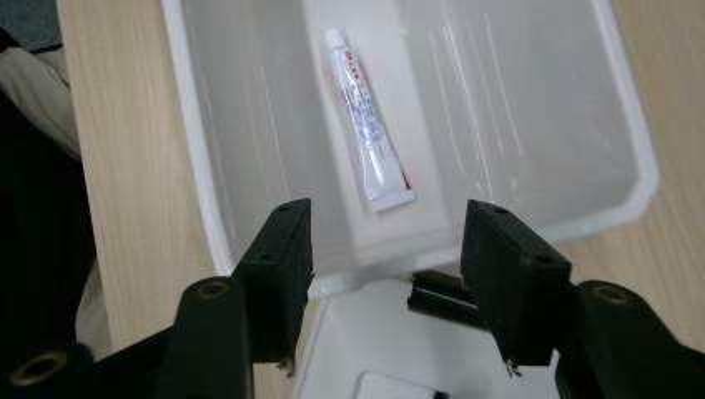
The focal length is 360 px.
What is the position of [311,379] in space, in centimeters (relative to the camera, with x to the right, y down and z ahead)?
(-2.6, 11.6, 23.1)

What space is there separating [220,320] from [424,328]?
199 mm

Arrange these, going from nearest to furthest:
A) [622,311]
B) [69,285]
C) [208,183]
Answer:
[622,311], [208,183], [69,285]

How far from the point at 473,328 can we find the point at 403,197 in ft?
0.33

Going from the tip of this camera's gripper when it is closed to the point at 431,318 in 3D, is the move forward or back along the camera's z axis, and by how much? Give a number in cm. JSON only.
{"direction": "forward", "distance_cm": 12.4}

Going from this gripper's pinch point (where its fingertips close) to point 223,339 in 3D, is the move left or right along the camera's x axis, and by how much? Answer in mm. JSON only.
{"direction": "left", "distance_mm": 29}

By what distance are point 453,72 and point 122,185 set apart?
26.3 centimetres

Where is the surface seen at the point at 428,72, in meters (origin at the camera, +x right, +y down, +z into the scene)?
(0.059, -0.097, 0.277)

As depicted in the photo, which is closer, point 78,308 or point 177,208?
point 177,208

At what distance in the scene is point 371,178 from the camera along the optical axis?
263mm

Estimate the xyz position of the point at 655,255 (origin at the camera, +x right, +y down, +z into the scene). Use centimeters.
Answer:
(23.0, 4.2, 27.2)

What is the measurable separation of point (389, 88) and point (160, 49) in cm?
17.9

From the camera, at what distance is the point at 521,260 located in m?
0.07

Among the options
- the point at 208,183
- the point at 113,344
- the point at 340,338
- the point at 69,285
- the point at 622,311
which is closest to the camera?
the point at 622,311

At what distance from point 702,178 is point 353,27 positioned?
11.60 inches

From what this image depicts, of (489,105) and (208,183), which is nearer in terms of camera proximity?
(208,183)

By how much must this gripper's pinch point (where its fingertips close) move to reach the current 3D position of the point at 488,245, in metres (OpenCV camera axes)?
(0.024, 0.005, -0.024)

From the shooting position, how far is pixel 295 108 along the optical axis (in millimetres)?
274

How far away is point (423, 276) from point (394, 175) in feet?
0.25

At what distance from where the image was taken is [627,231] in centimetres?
27.3

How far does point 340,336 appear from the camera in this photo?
23.4 centimetres

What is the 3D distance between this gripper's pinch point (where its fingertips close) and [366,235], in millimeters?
154

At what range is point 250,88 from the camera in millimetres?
275

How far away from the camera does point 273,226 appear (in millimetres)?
89

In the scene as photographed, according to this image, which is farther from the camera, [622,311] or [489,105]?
[489,105]

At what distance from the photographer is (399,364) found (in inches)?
9.19

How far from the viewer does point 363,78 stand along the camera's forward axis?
271mm
